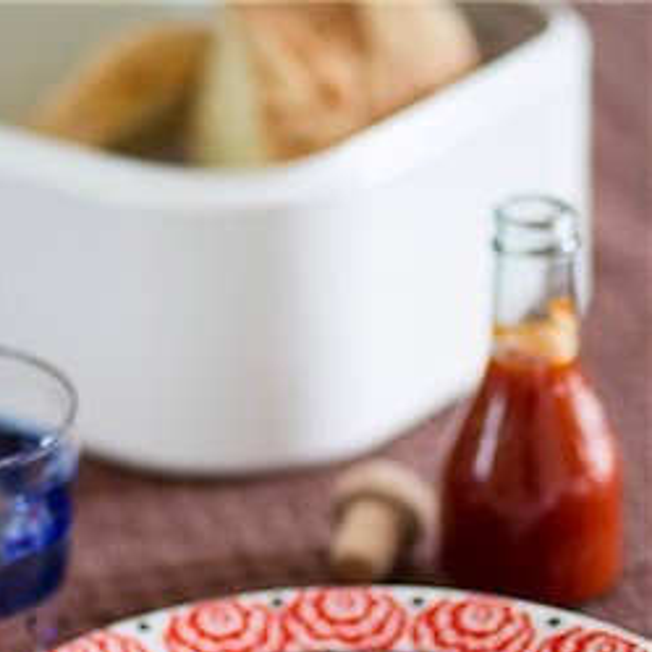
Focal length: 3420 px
In the real world, how wide is the glass bottle of ketchup?
1: 0.11 m 2: 0.06 m 3: 0.44 m 4: 0.22 m
2
At what distance from the camera does the glass bottle of ketchup appear?
1: 0.26 m 2: 1.28 m 3: 0.44 m 4: 0.75 m
2
Could you tell me how far apart the glass bottle of ketchup at (532, 433) and the bread roll at (126, 87) really are?
1: 0.67 m 2: 0.16 m 3: 0.33 m 4: 1.40 m
3
What's the real length of the glass bottle of ketchup, longest dimension?
1: 0.04 m 2: 0.10 m 3: 0.15 m 4: 0.06 m
3
